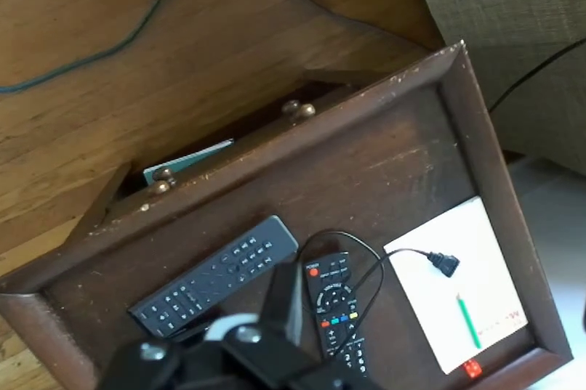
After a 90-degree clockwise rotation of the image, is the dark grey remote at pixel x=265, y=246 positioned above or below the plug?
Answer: above
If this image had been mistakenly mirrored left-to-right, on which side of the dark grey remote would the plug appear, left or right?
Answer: left
